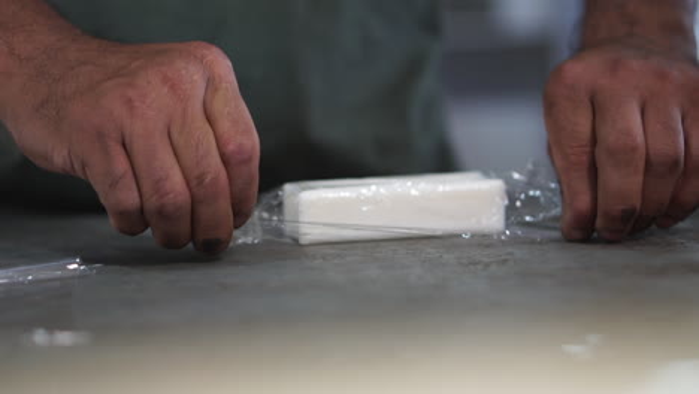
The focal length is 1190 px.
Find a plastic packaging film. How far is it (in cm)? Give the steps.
Location: (407, 206)
Edges: (239, 230), (559, 197)
Size in the image = √((559 - 239)² + (230 - 197)²) = 322 px
Actual size ≈ 14.5 cm
Depth = focal length × actual size / size in the image = 1190 × 14.5 / 322 = 53.6 cm
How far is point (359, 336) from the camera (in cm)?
39.0
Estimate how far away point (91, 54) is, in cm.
49.7
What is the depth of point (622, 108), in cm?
51.2
